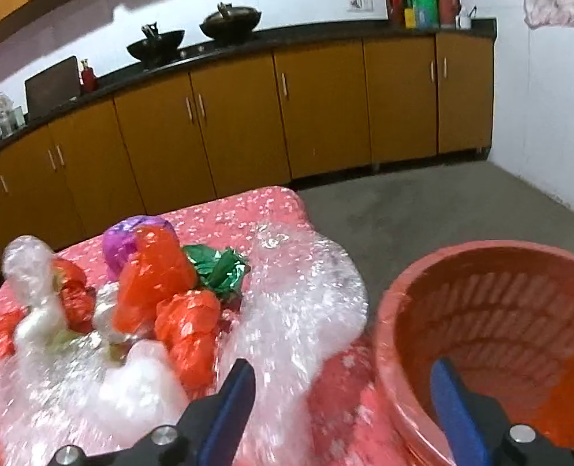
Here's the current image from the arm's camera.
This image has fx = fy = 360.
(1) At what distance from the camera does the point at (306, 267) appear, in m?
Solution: 0.242 meters
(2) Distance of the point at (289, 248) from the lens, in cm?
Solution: 25.9 centimeters
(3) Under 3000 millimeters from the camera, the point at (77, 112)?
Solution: Yes
